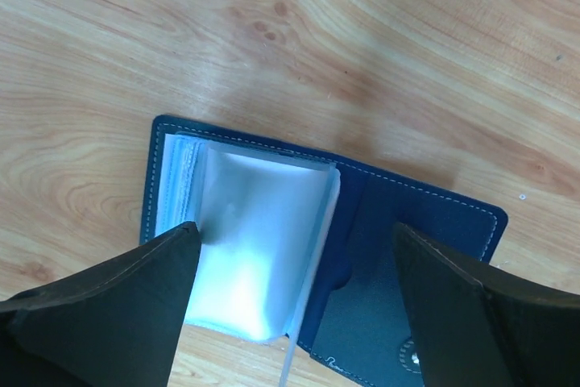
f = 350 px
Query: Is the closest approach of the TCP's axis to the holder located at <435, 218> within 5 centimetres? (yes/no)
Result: no
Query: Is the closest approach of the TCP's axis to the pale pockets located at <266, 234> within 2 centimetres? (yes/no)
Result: yes
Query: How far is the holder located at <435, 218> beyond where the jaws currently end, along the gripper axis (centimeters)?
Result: I'd say 1.2 centimetres.
